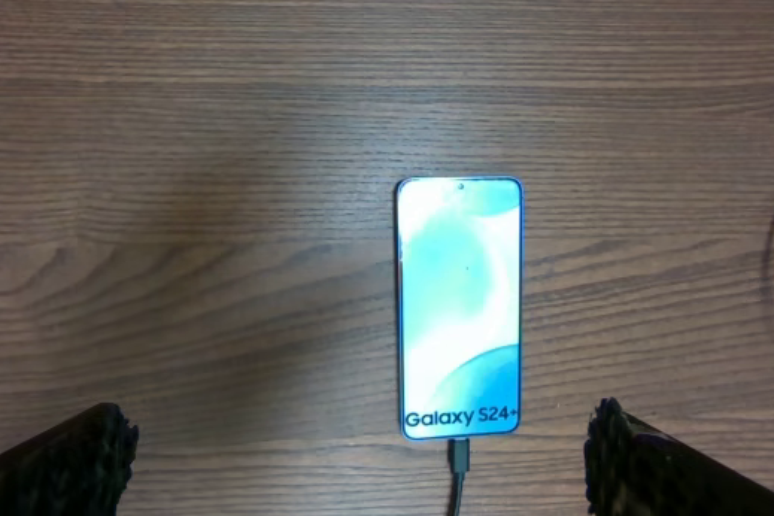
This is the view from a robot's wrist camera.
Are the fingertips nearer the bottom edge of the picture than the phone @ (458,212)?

Yes.

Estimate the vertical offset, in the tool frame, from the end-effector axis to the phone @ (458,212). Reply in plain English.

For the arm to point straight at the phone @ (458,212), its up/down shift in the tool frame is 3 centimeters down.

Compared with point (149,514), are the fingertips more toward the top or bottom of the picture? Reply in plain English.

The fingertips are closer to the top edge than point (149,514).

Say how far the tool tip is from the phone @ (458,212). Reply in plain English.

Right now, the phone is 21 centimeters from the gripper tips.

